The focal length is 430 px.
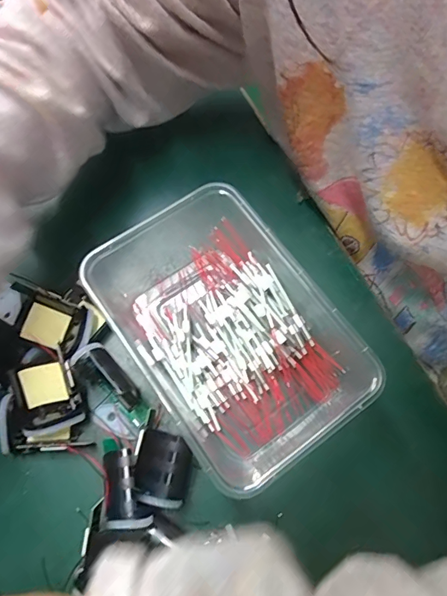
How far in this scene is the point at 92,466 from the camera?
0.27m

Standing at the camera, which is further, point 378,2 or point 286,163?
point 286,163

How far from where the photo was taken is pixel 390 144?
0.783 feet

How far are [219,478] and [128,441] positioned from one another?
0.269 feet

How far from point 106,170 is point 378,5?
210 mm

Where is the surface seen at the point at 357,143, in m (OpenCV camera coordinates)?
(0.077, -0.088, 0.249)

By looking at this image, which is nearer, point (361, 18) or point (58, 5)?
point (361, 18)

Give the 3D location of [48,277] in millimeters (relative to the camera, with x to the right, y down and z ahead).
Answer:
(-122, -14, 310)

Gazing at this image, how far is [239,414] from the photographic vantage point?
0.28 meters

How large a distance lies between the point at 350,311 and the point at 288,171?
128mm

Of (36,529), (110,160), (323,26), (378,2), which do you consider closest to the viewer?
(378,2)

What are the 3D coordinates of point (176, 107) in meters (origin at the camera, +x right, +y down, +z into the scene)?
(-0.035, -0.143, 0.335)

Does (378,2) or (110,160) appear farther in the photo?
(110,160)

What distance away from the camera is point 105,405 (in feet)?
0.93

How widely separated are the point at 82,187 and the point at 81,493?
0.687 feet

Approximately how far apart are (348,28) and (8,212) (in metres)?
0.20

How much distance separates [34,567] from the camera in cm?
25.4

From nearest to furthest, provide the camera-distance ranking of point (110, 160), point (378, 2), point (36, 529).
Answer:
point (378, 2) → point (36, 529) → point (110, 160)

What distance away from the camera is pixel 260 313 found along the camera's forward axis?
0.919 feet

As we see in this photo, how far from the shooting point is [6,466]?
0.28 metres

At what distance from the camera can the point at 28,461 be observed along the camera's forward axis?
276 millimetres

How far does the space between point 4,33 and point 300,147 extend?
0.591ft

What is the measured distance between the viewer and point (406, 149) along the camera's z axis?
0.24m
